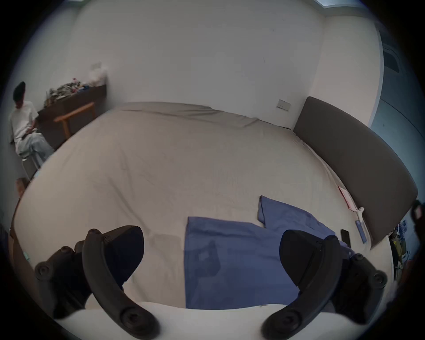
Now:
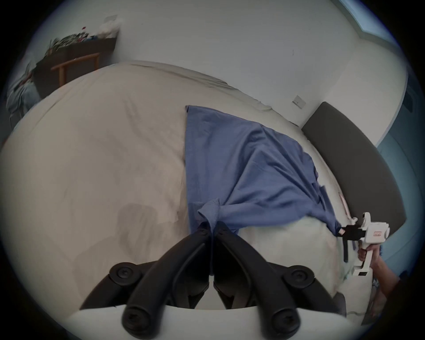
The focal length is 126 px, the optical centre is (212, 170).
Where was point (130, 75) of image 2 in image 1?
[121, 126]
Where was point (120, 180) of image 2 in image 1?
[121, 215]
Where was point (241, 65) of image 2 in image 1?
[218, 87]
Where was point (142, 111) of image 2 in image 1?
[131, 164]
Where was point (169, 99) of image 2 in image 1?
[150, 148]
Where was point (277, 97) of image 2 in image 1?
[260, 106]
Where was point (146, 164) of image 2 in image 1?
[134, 204]
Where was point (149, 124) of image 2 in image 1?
[135, 175]
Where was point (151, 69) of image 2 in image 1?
[139, 113]
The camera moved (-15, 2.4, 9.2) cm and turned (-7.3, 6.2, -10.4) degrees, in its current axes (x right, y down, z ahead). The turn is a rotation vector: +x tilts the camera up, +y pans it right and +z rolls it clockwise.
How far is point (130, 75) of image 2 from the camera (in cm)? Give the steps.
Match in image 1: (121, 126)
Lens distortion: too large to triangulate
Depth ≈ 41.2 cm
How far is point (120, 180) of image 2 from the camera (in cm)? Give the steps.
Match in image 1: (121, 215)
Lens distortion: too large to triangulate
Depth ≈ 14.9 cm
